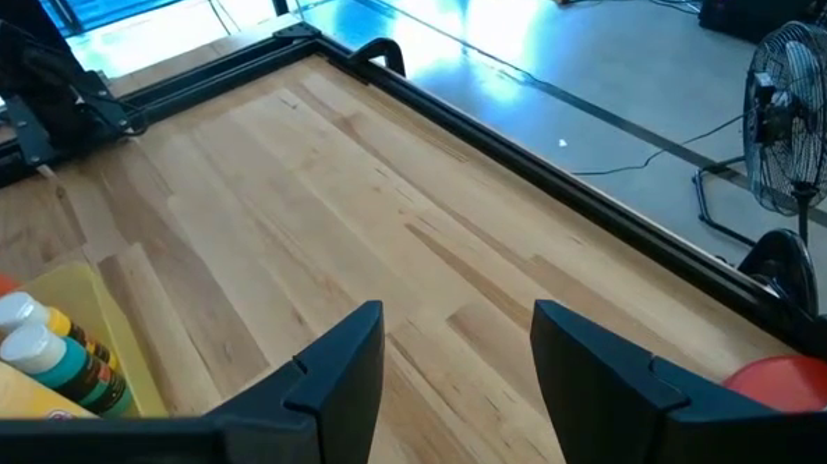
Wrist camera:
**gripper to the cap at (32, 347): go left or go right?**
left

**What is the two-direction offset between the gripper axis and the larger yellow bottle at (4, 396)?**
8.8 in to the left, 3.9 in down

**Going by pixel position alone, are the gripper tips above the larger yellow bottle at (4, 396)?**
yes

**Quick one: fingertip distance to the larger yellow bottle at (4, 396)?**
approx. 10.2 in

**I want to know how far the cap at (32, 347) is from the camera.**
approx. 11.1 in

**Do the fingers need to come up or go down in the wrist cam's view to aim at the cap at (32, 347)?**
down

